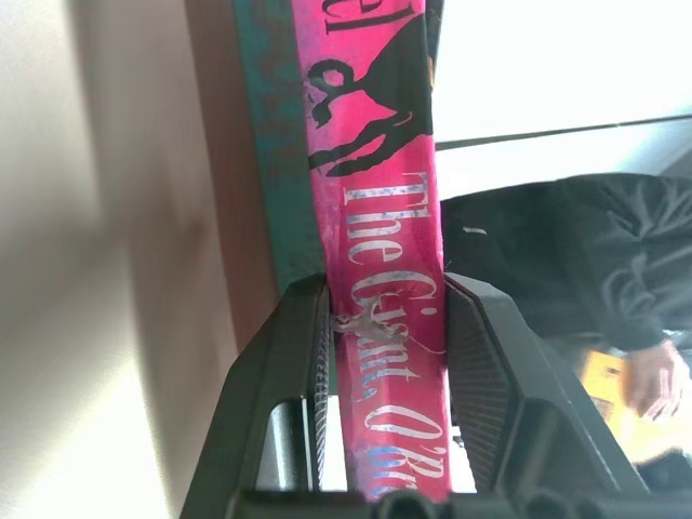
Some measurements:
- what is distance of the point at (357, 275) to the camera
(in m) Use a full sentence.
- The point at (357, 275) is at a depth of 0.089 meters.
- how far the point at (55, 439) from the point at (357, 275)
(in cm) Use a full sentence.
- The Euclidean distance from the point at (55, 439) to the point at (357, 275) measures 5.8 centimeters.
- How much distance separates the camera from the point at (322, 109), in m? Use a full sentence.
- From the lens, the point at (322, 109) is about 0.082 meters away.
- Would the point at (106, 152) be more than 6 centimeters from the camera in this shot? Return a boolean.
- true
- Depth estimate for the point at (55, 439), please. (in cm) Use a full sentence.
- Seen from the camera, the point at (55, 439) lies at a depth of 6.3 centimeters.
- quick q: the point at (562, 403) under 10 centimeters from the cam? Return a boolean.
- true
